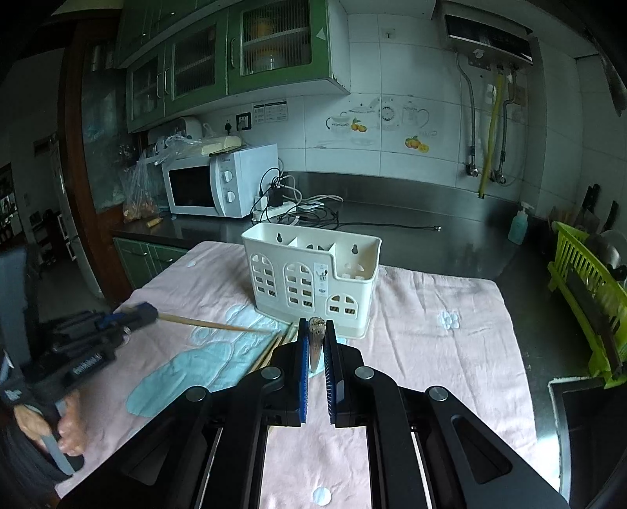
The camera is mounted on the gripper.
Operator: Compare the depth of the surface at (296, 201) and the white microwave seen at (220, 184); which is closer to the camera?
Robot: the white microwave seen at (220, 184)
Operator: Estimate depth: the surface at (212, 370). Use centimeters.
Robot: 30 cm
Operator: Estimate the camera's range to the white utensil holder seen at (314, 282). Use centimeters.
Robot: 32 cm
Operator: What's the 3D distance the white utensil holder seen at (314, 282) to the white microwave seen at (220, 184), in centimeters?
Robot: 64 cm
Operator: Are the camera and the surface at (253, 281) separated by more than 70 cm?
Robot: no
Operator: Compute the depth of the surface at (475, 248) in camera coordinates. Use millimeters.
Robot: 637 mm
